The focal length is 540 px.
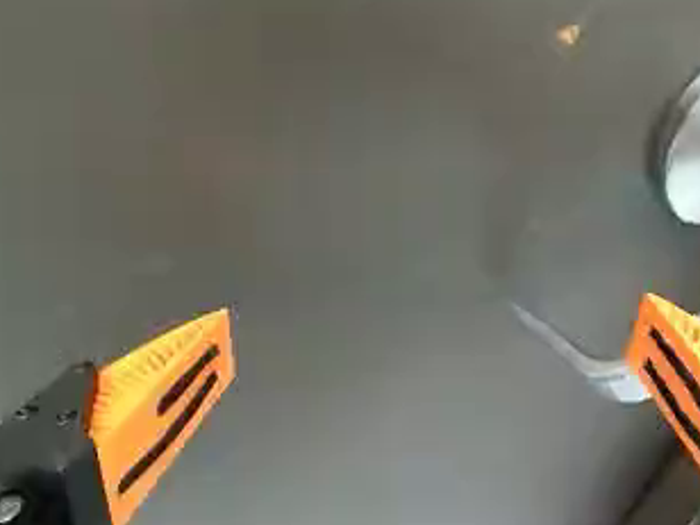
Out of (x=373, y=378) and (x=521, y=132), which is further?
(x=373, y=378)

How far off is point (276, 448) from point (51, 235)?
0.498ft

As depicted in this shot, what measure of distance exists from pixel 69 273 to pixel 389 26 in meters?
0.14

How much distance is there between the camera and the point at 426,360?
0.854ft

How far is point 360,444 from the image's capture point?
11.69 inches

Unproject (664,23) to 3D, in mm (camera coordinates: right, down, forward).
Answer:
(105, -80, 163)

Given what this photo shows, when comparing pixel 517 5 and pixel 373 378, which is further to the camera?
pixel 373 378

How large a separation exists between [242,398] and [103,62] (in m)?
0.16

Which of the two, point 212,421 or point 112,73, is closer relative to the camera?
point 112,73

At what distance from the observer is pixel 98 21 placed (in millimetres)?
155

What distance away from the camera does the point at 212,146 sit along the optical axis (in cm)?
18.2

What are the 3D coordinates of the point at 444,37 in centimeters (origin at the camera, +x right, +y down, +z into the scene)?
(2.9, -7.1, 16.3)

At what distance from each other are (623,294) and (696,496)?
17.5 cm

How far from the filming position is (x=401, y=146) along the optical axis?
18.7 centimetres

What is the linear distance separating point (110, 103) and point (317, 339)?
124 mm

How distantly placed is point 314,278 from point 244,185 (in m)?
0.05

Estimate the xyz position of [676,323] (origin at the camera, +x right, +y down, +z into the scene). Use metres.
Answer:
(0.097, 0.019, 0.154)

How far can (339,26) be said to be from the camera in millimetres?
159

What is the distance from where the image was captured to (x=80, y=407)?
5.08 inches

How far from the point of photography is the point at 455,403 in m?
0.28

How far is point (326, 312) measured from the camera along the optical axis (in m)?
0.23
